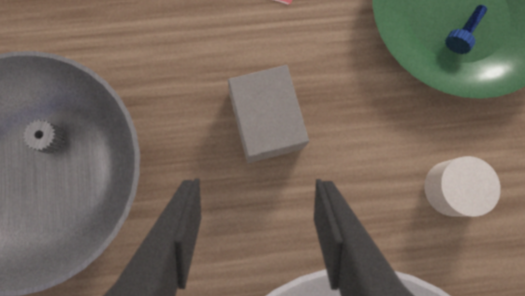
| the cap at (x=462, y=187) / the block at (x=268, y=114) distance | 136 millimeters |
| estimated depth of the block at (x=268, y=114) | 261 millimeters |
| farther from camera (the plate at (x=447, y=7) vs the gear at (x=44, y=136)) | The plate |
